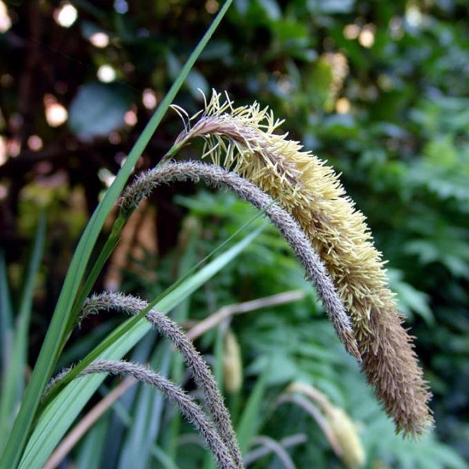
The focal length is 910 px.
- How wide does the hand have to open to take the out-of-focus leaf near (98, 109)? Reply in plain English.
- To grasp the out-of-focus leaf near (98, 109), the gripper must open about 50 millimetres.
